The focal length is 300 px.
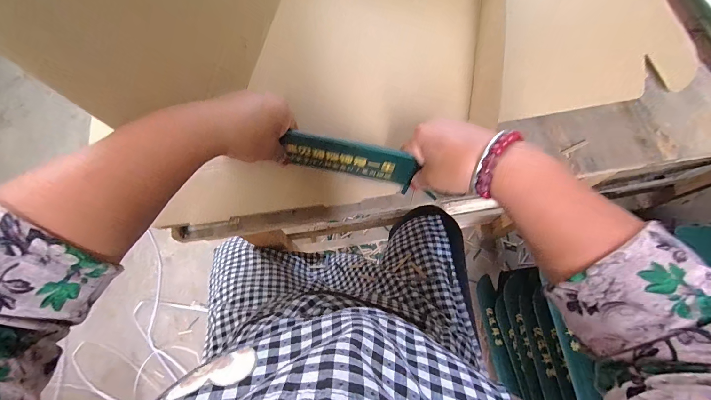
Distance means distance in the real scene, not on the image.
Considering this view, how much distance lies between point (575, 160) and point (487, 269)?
2.270 feet

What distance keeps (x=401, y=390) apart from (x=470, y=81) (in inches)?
15.21

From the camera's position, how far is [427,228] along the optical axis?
593 millimetres

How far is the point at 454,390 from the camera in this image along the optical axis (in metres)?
0.192

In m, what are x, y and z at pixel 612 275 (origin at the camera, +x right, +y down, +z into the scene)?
(0.176, 0.052, 0.205)

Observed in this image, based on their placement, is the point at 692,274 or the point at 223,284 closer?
the point at 692,274

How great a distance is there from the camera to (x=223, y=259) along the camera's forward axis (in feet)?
2.104

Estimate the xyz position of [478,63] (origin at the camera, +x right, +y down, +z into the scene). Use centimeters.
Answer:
(17.1, -19.0, 41.5)

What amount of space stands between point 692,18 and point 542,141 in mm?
391

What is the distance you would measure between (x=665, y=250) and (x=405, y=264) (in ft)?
1.255

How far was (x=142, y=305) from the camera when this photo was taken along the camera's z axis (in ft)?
3.478

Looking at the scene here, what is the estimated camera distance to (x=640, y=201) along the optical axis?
1.055m

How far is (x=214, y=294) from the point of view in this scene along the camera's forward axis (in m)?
0.577

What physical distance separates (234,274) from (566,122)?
2.106 feet

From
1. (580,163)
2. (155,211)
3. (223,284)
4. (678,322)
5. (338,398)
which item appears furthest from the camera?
(223,284)

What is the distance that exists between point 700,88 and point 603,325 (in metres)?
0.515

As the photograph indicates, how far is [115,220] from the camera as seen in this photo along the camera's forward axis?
0.216 metres

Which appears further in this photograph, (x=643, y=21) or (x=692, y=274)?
(x=643, y=21)

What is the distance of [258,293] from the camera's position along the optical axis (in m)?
0.552

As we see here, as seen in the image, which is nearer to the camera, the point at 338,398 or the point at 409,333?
the point at 338,398

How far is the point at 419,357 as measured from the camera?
0.214 metres

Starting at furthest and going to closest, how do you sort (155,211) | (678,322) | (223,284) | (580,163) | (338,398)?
1. (223,284)
2. (580,163)
3. (155,211)
4. (678,322)
5. (338,398)

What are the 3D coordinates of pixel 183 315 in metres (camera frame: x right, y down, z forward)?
(-0.603, 0.404, 1.046)
